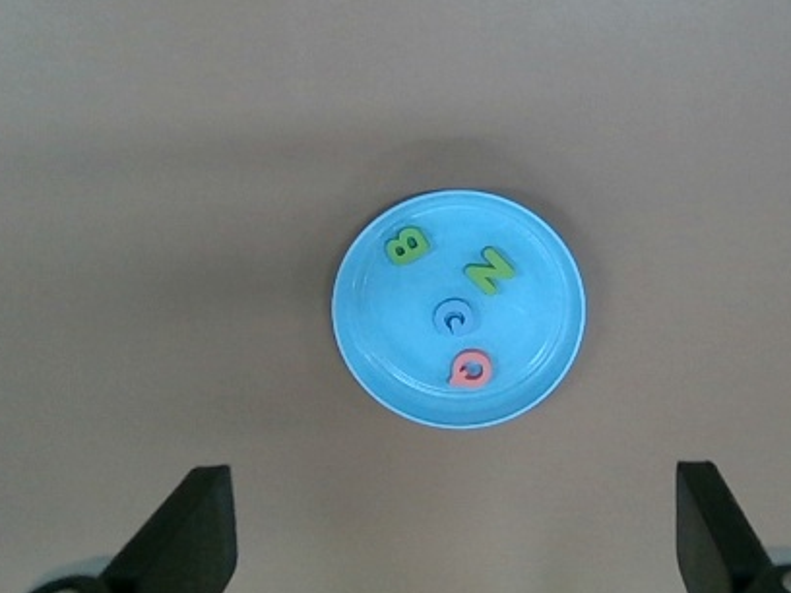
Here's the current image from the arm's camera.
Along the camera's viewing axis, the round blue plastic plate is 23.7 inches out.
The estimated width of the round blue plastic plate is 7.7 inches.
